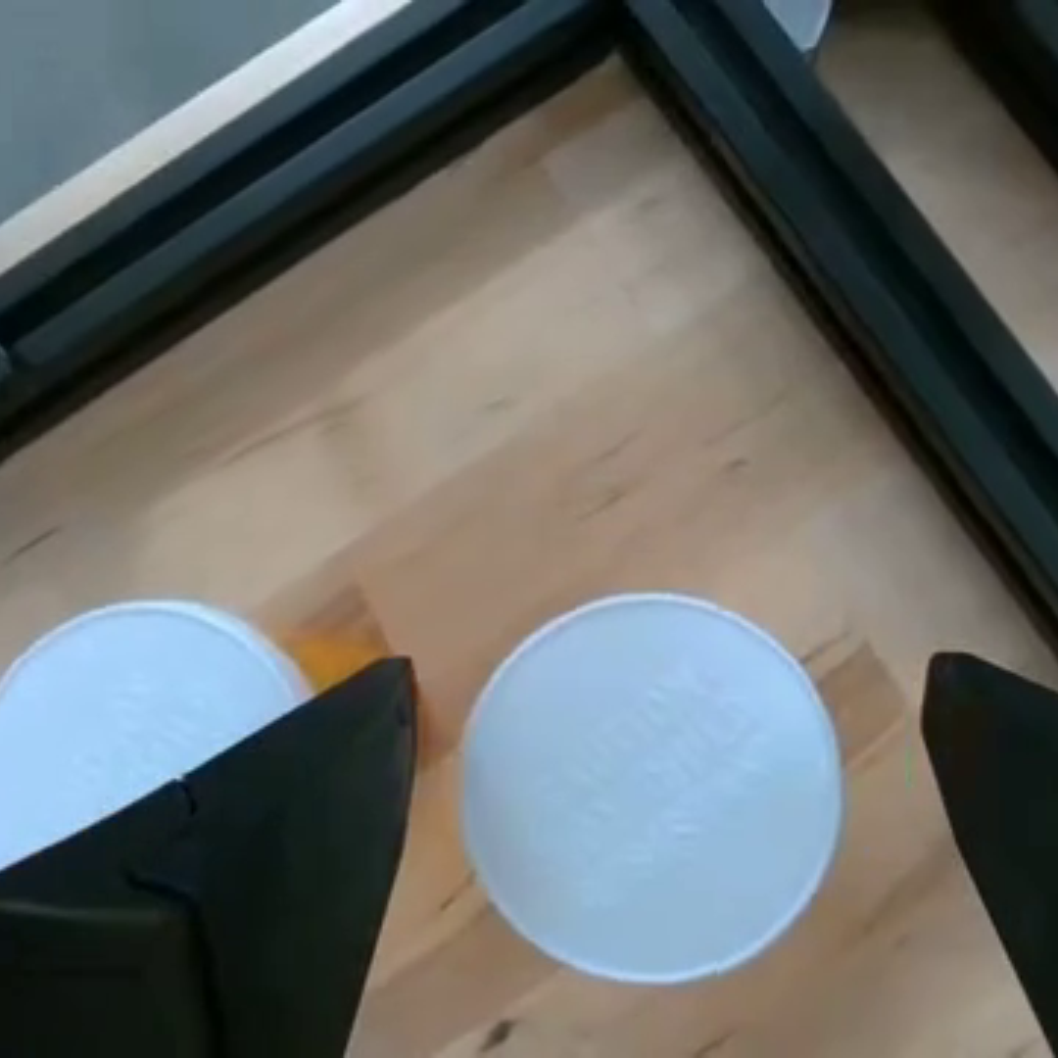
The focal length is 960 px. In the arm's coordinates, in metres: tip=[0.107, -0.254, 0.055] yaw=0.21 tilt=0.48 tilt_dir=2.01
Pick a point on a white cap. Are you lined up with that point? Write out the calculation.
White cap: pixel (650, 806)
Where the gripper would land: (687, 691)
Offset right in the picture ≈ -0.005 m
Offset up in the picture ≈ -0.012 m
Picture right, in the arm's axes = (cos(yaw), sin(yaw)) = (cos(0.21), sin(0.21)) = (0.978, 0.208)
Picture up, in the arm's axes = (-sin(yaw), cos(yaw)) = (-0.208, 0.978)
Move = offset right × picture right + offset up × picture up = -0.005 × (0.978, 0.208) + (-0.012) × (-0.208, 0.978) = (-0.002, -0.013) m
Target = tip + move = (0.107, -0.254) + (-0.002, -0.013) = (0.105, -0.267) m
Distance to move = √((-0.002)² + (-0.013)²) = 0.013 m
Lined up (within 0.02 m)? 0.013 < 0.02, so yes
